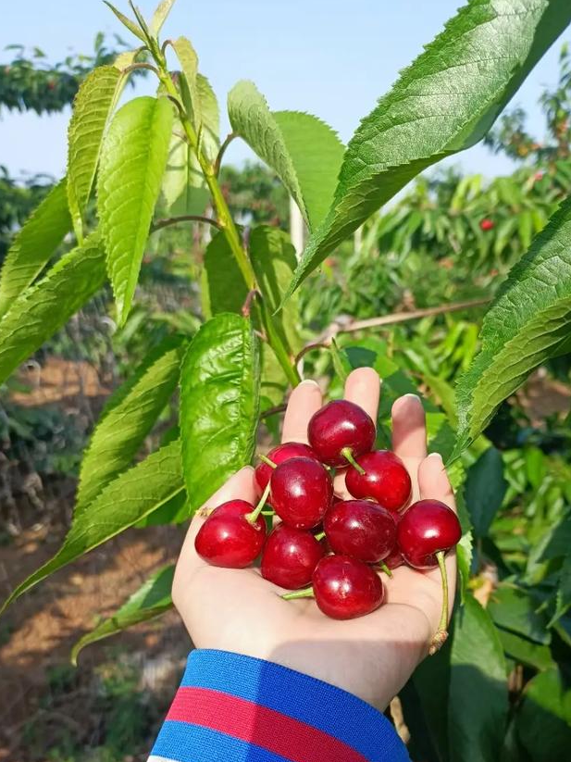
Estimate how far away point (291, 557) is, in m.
0.262
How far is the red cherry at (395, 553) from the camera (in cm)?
28.5
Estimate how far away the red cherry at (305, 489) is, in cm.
25.9
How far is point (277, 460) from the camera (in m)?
0.281
